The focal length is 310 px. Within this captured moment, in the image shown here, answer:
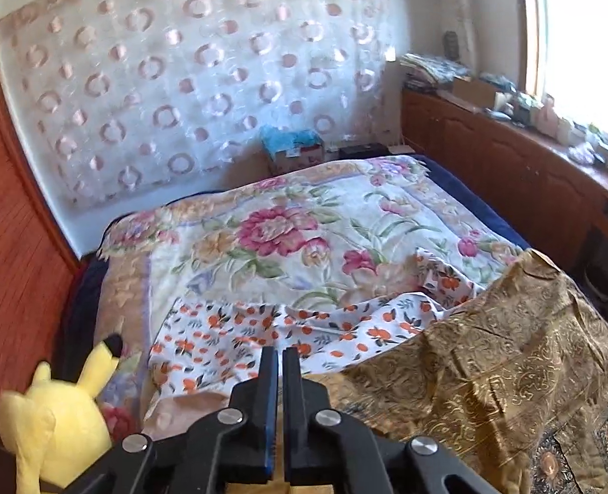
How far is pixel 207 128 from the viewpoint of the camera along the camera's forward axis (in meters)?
1.660

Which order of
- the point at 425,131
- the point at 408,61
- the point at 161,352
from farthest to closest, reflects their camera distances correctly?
the point at 425,131, the point at 408,61, the point at 161,352

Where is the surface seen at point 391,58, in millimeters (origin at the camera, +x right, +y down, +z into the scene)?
(606, -1287, 1737)

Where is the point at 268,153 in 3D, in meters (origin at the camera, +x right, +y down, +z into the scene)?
(-0.208, -0.567, 1.790)

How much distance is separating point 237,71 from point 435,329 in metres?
1.715

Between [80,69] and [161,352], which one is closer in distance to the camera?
[161,352]

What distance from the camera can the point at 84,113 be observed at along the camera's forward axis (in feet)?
4.214

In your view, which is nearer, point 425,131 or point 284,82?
point 284,82

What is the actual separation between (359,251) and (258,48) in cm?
136.8

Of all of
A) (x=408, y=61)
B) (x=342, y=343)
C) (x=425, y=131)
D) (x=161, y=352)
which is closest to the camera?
(x=342, y=343)

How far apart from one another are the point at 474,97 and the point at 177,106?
1677 millimetres

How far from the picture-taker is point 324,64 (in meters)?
1.648

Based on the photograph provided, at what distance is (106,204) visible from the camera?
164.3 centimetres

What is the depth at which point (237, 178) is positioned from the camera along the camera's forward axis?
1.902 metres

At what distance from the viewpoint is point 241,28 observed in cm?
137.8

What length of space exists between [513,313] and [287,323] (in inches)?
18.77

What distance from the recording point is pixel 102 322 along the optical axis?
24.59 inches

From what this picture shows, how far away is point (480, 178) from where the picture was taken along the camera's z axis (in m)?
1.530

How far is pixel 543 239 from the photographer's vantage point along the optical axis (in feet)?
3.899

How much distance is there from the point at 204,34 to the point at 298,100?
70.5 cm

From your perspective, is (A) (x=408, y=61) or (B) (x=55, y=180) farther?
(A) (x=408, y=61)

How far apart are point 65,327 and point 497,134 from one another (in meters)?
1.994

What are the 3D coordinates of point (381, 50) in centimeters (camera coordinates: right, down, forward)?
(52.1, -129.7, 166.9)
